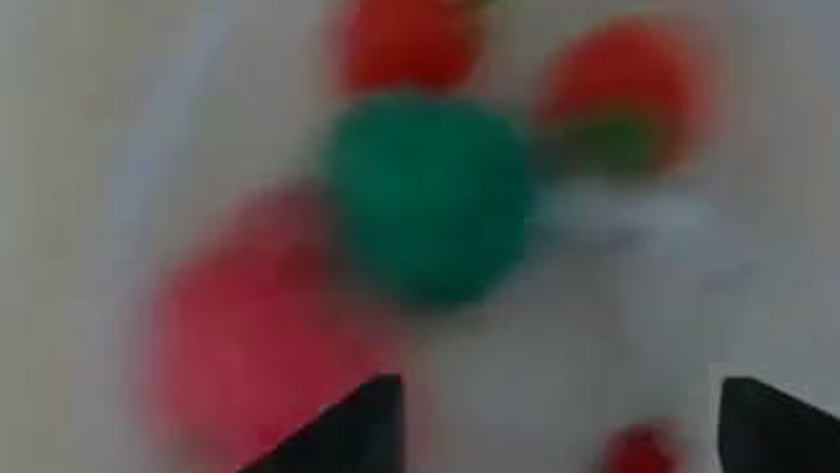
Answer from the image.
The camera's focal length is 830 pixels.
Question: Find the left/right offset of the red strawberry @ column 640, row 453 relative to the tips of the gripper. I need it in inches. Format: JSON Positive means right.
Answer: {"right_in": 1.1}

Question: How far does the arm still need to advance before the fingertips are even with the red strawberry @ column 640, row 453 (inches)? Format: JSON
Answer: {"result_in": 3.4}

